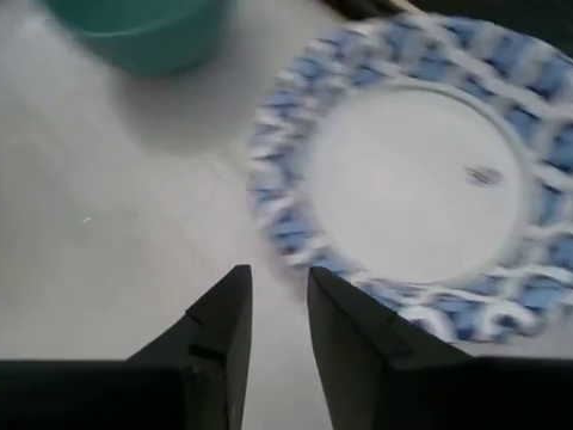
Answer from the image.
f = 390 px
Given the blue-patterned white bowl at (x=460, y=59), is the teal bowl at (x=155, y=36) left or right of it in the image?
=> Left.
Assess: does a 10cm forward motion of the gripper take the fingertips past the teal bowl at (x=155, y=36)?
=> Nope.
